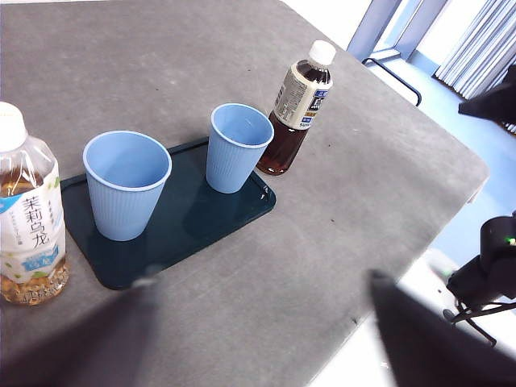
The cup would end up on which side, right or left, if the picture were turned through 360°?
left

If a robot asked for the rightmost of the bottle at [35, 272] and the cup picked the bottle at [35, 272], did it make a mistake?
yes

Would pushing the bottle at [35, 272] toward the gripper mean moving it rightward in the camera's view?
yes

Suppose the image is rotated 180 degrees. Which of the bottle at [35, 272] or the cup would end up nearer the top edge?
the bottle

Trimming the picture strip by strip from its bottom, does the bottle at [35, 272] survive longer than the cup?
no

